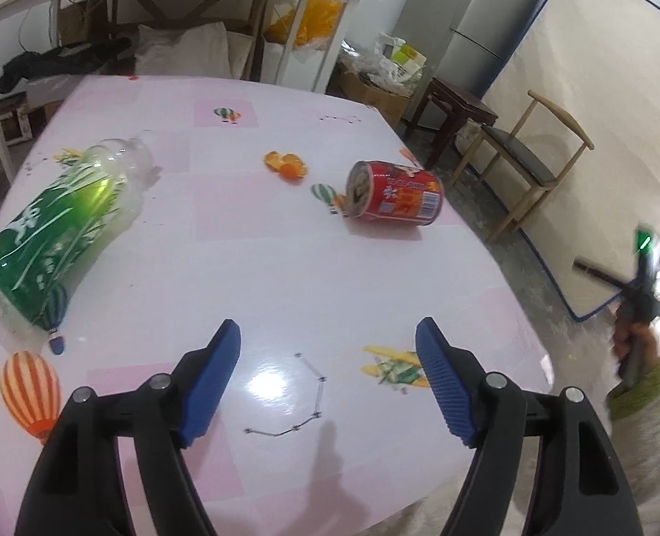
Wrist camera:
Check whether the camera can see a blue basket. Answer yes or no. no
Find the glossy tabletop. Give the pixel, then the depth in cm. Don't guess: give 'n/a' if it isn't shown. column 280, row 280, 23.9 cm
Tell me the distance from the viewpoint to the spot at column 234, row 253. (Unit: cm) about 24.0 cm
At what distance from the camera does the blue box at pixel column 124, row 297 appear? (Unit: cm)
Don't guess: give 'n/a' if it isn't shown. n/a
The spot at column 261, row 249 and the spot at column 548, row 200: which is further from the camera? the spot at column 548, row 200
